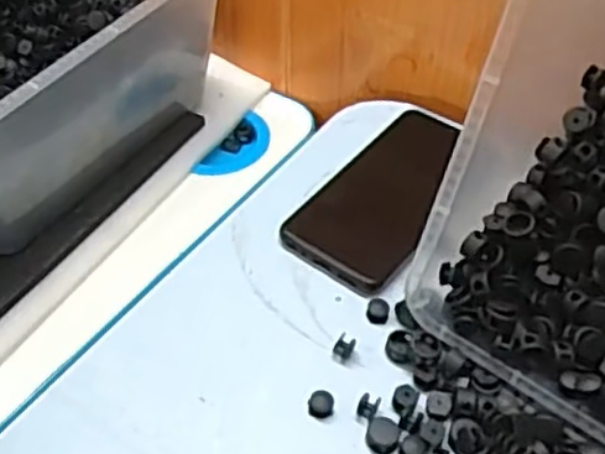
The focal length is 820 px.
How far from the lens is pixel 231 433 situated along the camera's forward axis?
1.471ft

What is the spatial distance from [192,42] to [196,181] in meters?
0.116

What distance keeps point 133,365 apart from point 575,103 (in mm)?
297

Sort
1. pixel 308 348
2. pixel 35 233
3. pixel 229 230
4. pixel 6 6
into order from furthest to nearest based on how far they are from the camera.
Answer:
1. pixel 6 6
2. pixel 35 233
3. pixel 229 230
4. pixel 308 348

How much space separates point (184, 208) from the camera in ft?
2.183

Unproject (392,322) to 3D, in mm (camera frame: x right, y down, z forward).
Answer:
(52, 56, 501)

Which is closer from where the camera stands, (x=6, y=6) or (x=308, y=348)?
(x=308, y=348)

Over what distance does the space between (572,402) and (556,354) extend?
26mm

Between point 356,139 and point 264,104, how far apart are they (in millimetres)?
177

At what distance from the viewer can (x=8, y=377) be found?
54.7cm

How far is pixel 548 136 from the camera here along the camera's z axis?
49.8 centimetres

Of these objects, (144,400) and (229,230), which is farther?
(229,230)

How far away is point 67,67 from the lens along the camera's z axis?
52.7cm

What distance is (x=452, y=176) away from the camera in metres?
0.441

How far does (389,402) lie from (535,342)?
8.3cm

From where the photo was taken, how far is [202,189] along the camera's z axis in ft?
2.237

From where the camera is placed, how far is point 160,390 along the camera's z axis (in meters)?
0.457

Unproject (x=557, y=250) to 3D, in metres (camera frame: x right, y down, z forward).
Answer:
(0.140, 0.012, 0.483)

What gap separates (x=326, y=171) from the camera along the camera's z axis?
579 mm

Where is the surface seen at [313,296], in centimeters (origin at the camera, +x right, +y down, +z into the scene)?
(0.5, 4.3, 51.6)

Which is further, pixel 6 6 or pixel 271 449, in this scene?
pixel 6 6

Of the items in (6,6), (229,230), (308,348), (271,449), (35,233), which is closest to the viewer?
(271,449)
